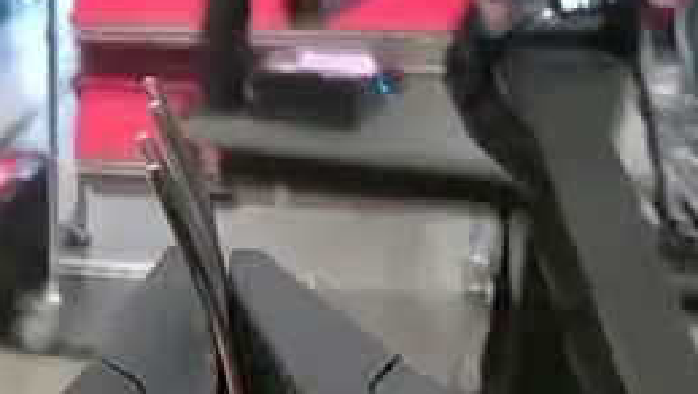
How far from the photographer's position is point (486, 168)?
82.3 cm

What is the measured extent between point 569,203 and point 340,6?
460 millimetres

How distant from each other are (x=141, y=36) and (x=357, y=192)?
1306 mm

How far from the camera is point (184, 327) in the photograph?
0.261ft

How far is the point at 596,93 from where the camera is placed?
1.516ft

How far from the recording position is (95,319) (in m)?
2.307

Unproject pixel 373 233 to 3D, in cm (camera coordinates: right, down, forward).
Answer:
(5.8, 10.5, 268.3)

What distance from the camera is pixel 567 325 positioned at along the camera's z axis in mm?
426

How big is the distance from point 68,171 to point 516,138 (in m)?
2.018

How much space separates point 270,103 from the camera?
0.893 m

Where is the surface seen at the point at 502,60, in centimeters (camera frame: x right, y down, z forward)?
(7.3, -6.8, 45.8)

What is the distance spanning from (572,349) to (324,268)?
6.642ft

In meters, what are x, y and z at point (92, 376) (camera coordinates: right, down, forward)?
(-0.021, 0.015, 0.069)

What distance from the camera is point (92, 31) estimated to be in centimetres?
200.4

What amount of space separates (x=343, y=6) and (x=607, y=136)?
433 mm

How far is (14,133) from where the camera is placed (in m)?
3.488

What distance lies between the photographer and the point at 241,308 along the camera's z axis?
0.289 feet
